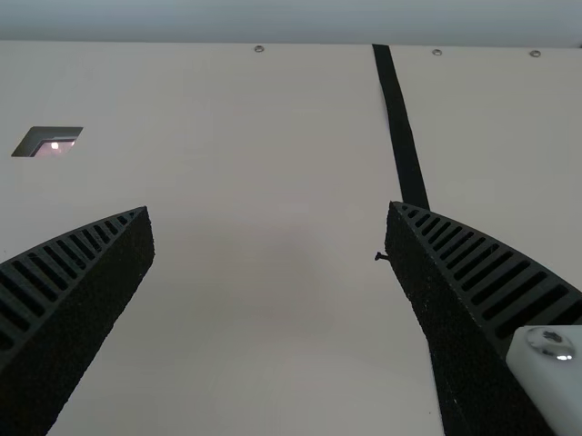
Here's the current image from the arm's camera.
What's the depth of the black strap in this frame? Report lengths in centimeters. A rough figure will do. 36
